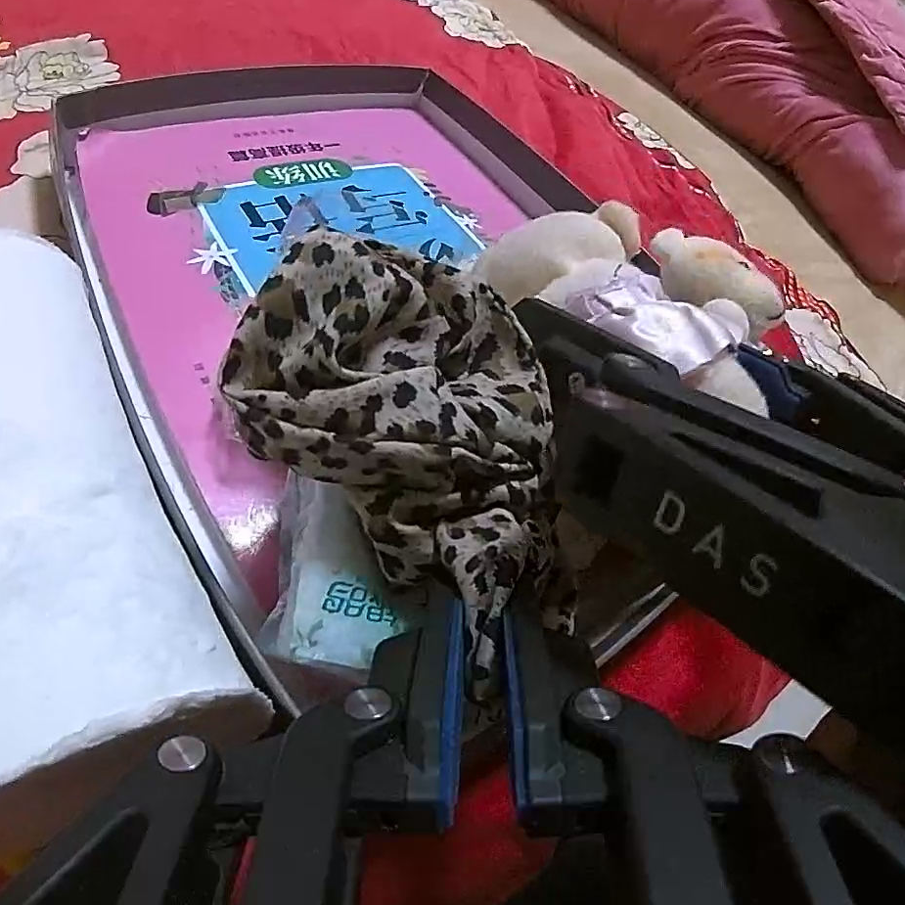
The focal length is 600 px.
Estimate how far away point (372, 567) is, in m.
0.11
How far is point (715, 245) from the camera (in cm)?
21.0
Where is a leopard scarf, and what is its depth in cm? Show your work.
Location: (395, 374)
Edges: (277, 267), (554, 565)
Apparent size = √((554 − 277)² + (565 − 267)²) = 407 px
Actual size ≈ 7.6 cm
Depth = focal length × actual size / apparent size = 600 × 7.6 / 407 = 11.2 cm
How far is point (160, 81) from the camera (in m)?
0.23
